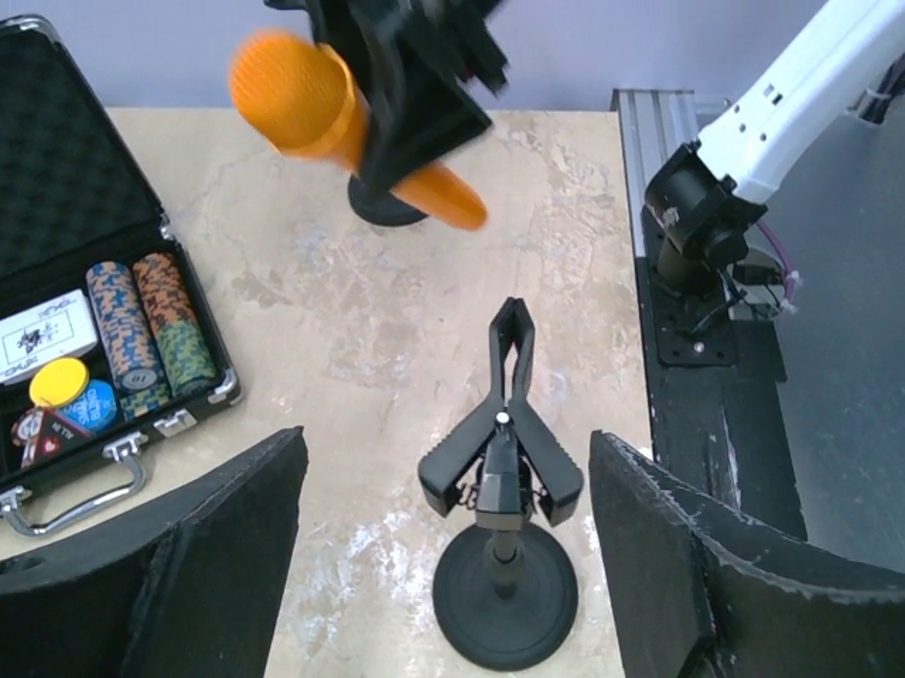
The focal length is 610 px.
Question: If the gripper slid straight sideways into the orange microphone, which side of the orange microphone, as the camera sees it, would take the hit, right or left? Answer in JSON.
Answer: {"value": "right"}

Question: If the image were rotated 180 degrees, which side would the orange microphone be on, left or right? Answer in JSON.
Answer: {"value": "right"}

